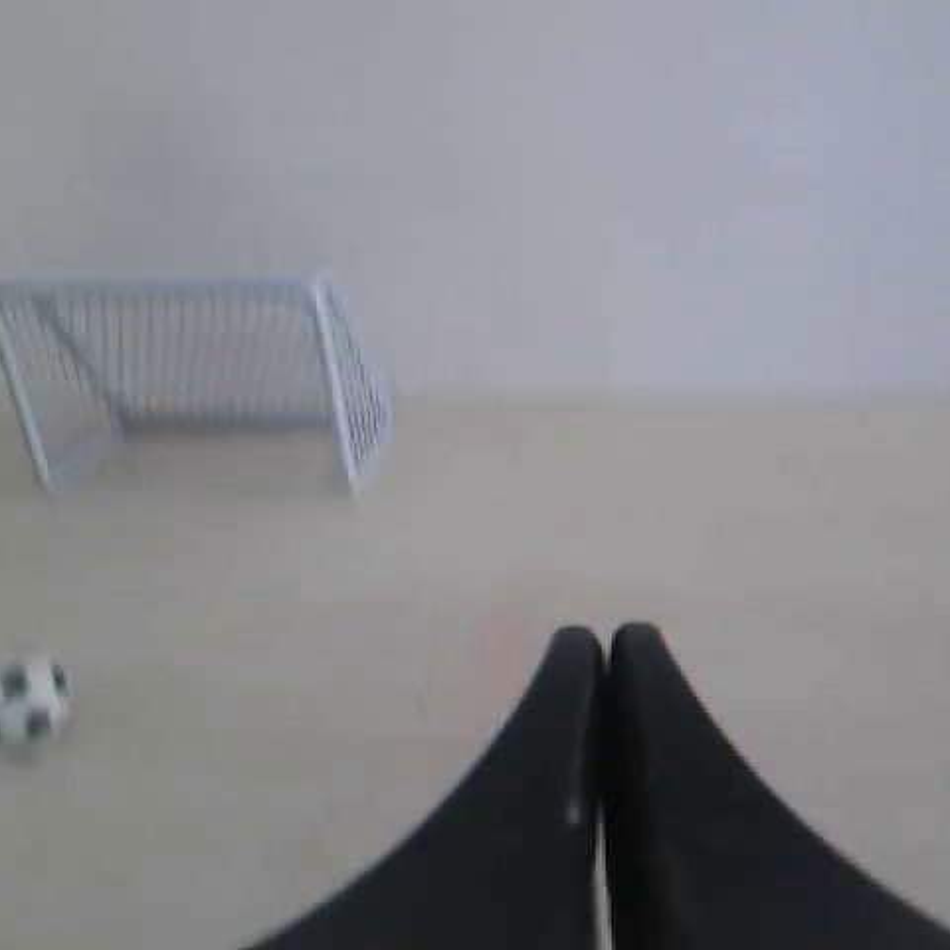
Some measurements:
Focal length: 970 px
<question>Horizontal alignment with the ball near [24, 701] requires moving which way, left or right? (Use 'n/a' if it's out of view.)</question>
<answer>Left.</answer>
